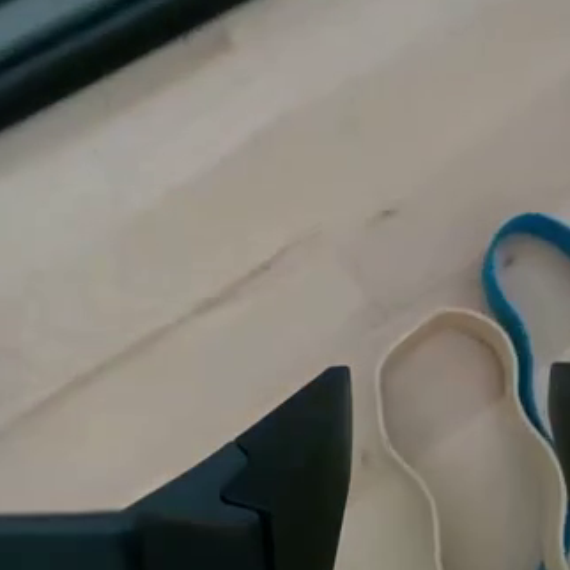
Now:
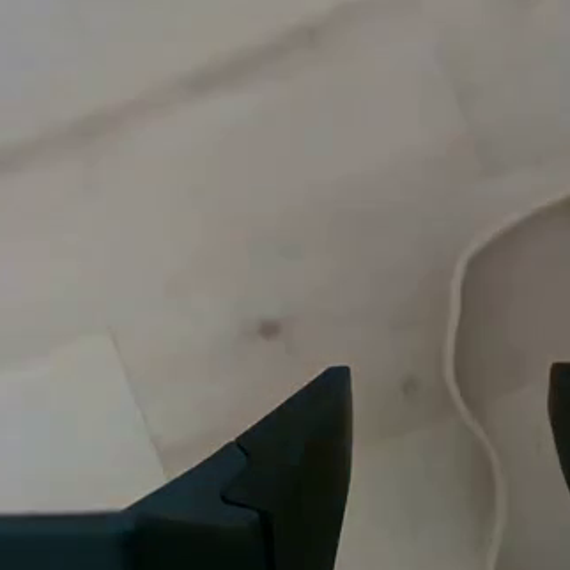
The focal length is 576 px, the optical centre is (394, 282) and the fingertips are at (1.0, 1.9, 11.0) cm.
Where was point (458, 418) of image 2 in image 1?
[399, 470]
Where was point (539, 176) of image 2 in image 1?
[410, 314]
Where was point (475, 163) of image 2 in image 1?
[371, 317]
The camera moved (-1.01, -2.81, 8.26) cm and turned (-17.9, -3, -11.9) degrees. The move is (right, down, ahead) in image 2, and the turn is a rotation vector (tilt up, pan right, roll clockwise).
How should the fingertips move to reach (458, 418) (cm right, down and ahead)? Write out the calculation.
Same point in image 1: (399, 470)
Lens distortion: small
With the camera's turn undone = (399, 470) rotated by (17.9, 3, 11.9) degrees = (409, 285)
Disparity in y = 285 - 418 = -133 px
Pixels from centre = 285 - 282 = 3 px
Depth = (focal length * move down - pixels from centre * move ahead) / disparity = (576 * (-2.81) - 3 * 8.26) / (-133) = (-1618.56 - 24.78) / (-133) = -1643.34 / (-133) = 12.4 cm
Right of the camera = (x - centre x) * depth / focal length = (458 - 394) * 12.4 / 576 = 1.4 cm
Down from the camera = (y - centre y) * depth / focal length = (418 - 282) * 12.4 / 576 = 2.9 cm
Offset = (right, down, depth) - fingertips = (1.4, 2.9, 12.4) - (1.0, 1.9, 11.0) = (0.4, 1.0, 1.4) cm
Would the fingertips close on that exact spot? maybe
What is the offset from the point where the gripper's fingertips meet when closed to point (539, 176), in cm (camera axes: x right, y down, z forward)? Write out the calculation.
Same point in image 1: (410, 314)
Lens distortion: small
With the camera's turn undone = (410, 314) rotated by (17.9, 3, 11.9) degrees = (453, 138)
Disparity in x = 453 - 539 = -86 px
Pixels from centre = 453 - 394 = 59 px
Depth = (focal length * move right - pixels from centre * move ahead) / disparity = (576 * (-1.01) - 59 * 8.26) / (-86) = (-581.76 - 487.34) / (-86) = -1069.1 / (-86) = 12.4 cm
Right of the camera = (x - centre x) * depth / focal length = (539 - 394) * 12.4 / 576 = 3.1 cm
Down from the camera = (y - centre y) * depth / focal length = (176 - 282) * 12.4 / 576 = -2.3 cm
Offset = (right, down, depth) - fingertips = (3.1, -2.3, 12.4) - (1.0, 1.9, 11.0) = (2.1, -4.2, 1.4) cm
Would the fingertips close on that exact spot? no
